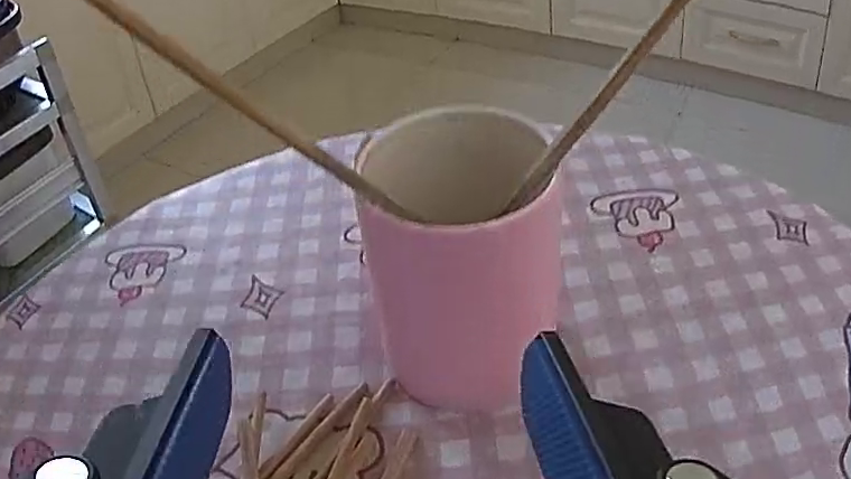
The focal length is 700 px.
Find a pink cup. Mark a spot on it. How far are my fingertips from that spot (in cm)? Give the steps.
Where the fingertips would meet: pixel (378, 363), depth ≈ 12.9 cm
Pink cup: pixel (465, 284), depth ≈ 24.5 cm
Forward = object depth - fingertip depth = 24.5 - 12.9 = 11.6 cm
Right of the fingertips ≈ 3.2 cm
Down from the fingertips ≈ 0.4 cm
Straight-line distance = √(forward² + right² + down²) = √(11.6² + 3.2² + 0.4²) = 12.0 cm
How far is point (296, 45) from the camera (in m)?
2.297
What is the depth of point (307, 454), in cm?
28.2
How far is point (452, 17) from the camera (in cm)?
220.5
